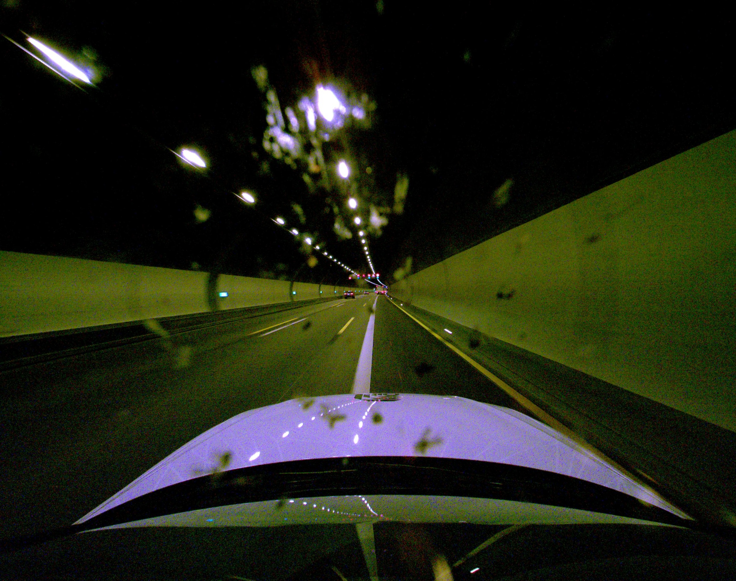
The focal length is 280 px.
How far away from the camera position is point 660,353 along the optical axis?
3.54m

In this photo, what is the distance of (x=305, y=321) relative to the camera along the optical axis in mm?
14206

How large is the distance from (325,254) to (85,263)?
107 feet

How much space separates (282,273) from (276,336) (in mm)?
28218

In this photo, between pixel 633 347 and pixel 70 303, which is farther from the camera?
pixel 70 303

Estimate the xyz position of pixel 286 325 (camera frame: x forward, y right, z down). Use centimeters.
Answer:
(1263, -400, 168)

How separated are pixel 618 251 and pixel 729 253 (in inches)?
52.9

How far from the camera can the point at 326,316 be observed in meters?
16.8

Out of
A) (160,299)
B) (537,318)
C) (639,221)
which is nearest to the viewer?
(639,221)

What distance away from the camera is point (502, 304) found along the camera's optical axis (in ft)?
26.4

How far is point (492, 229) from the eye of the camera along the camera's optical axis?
27.0 ft

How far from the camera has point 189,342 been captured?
8936 mm

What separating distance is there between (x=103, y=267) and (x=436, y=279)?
1719 cm

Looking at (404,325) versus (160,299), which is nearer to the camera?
(404,325)

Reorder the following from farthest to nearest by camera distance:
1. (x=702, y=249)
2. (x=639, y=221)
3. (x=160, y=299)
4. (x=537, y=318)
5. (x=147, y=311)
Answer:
(x=160, y=299)
(x=147, y=311)
(x=537, y=318)
(x=639, y=221)
(x=702, y=249)

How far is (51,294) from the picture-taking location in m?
11.1

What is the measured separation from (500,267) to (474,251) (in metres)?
1.92

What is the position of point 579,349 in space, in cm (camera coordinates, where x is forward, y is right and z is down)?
(485, 364, 106)

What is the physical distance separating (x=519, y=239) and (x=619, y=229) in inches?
110

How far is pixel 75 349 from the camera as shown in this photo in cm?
688

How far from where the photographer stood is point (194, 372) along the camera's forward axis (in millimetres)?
5484

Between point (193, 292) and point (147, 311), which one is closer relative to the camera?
point (147, 311)

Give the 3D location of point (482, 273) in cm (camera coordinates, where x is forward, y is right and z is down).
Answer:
(967, 384, -54)
